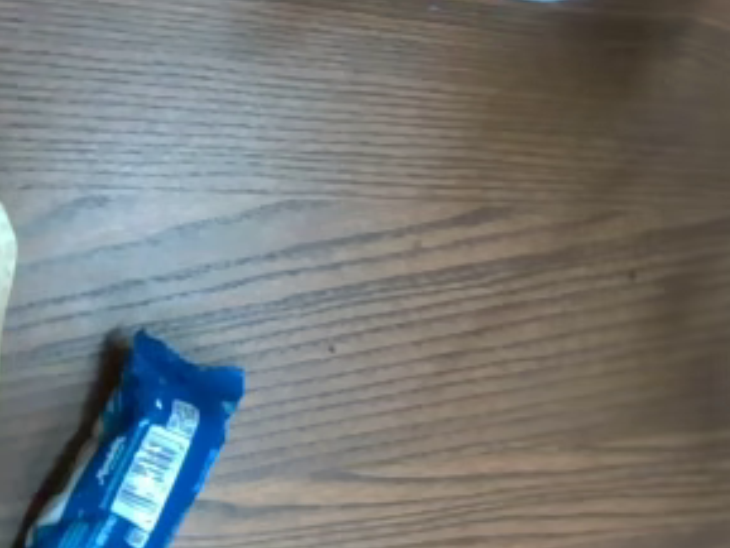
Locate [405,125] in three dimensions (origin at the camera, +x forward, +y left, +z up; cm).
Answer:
(37.7, -1.8, 6.6)

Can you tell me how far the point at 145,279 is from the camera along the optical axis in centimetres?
32.7

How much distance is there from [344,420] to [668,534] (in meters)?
0.205

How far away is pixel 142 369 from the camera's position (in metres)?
0.297

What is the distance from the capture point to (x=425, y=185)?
0.381 m

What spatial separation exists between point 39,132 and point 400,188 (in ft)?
0.504

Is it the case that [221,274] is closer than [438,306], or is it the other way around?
[221,274]

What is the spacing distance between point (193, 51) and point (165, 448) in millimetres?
160

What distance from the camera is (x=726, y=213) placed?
0.459 metres

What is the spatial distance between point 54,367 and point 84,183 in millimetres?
72

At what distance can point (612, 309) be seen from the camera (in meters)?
0.425

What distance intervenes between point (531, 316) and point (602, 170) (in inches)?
3.33

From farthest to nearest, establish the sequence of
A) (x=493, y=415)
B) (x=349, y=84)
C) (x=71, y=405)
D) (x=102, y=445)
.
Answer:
1. (x=493, y=415)
2. (x=349, y=84)
3. (x=71, y=405)
4. (x=102, y=445)

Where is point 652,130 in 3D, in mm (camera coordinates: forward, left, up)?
(438, -149, 74)

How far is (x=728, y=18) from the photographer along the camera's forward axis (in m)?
0.461

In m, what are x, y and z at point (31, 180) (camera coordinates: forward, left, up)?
(0.311, 0.127, 0.035)

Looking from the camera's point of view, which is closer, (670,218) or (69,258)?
(69,258)

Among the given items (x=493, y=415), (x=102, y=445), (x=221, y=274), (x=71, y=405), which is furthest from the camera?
(x=493, y=415)

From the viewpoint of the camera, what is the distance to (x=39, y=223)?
0.311m

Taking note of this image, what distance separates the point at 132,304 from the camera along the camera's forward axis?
325 mm

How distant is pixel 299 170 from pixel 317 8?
7.0 centimetres

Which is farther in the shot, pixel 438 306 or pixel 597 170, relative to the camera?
pixel 597 170

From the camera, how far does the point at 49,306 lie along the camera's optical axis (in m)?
0.312
